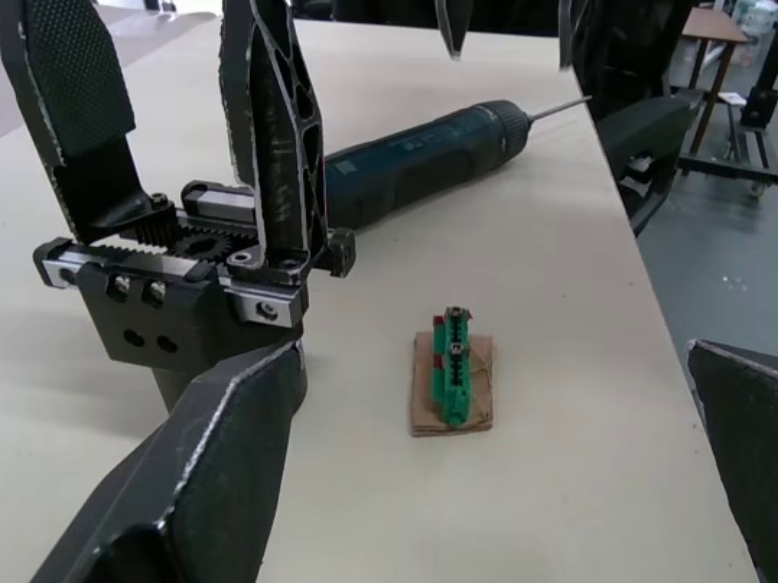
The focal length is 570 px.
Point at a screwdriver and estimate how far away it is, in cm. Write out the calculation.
Location: (380, 175)
Opposite edges: (443, 117), (465, 181)
Size in pixels = sqrt((465 - 443)^2 + (181 - 117)^2) = 68 px
Physical size: about 3.8 cm
Depth = focal length * physical size / size in pixels = 570 * 3.8 / 68 = 31.9 cm
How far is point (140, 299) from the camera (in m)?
0.144
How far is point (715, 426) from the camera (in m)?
0.092
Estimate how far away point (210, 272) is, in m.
0.146
